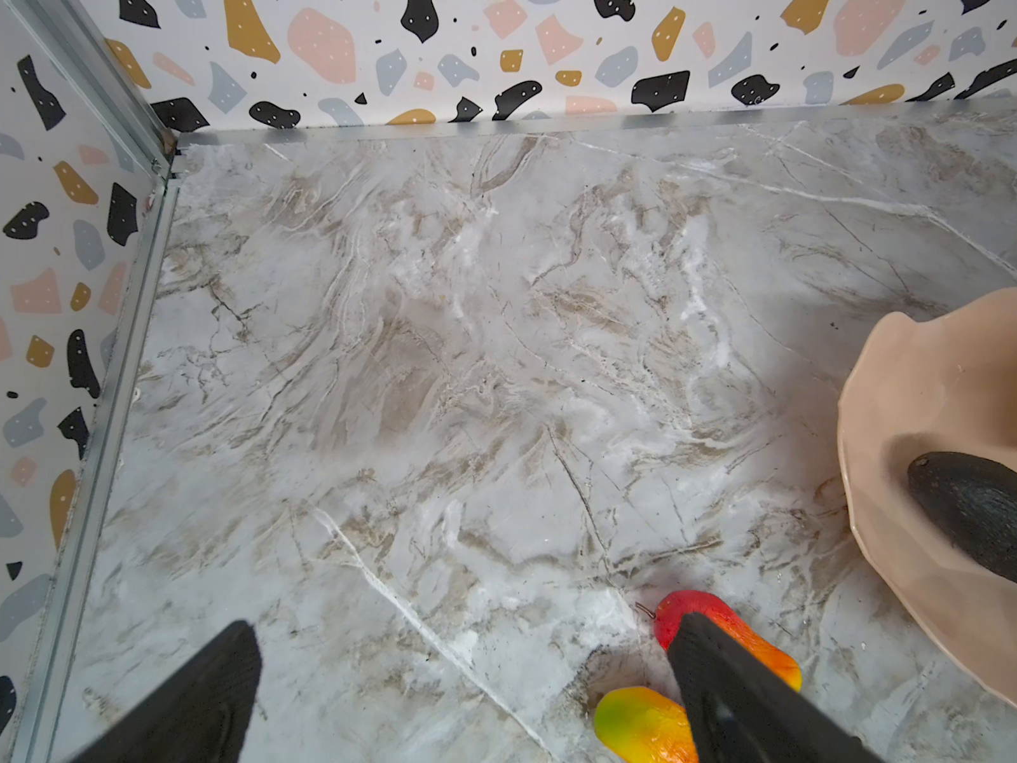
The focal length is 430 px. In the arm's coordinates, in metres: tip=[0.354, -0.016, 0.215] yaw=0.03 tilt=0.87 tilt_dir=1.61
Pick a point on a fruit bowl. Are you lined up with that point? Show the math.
Fruit bowl: pixel (953, 379)
Where the gripper would land if lowered vertically: (468, 612)
Error right in the image ≈ 0.349 m
Error up in the image ≈ 0.139 m
Image right, in the arm's axes = (cos(yaw), sin(yaw)) = (cos(0.03), sin(0.03)) = (1.000, 0.030)
Image up, in the arm's axes = (-sin(yaw), cos(yaw)) = (-0.030, 1.000)
Move = error right · image right + error up · image up = 0.349 · (1.000, 0.030) + 0.139 · (-0.030, 1.000) = (0.345, 0.149) m
Goal = tip + move = (0.354, -0.016) + (0.345, 0.149) = (0.699, 0.133) m
Length of the move = √(0.345² + 0.149²) = 0.376 m
Lined up (within 0.02 m)? 0.376 ≥ 0.02, so no
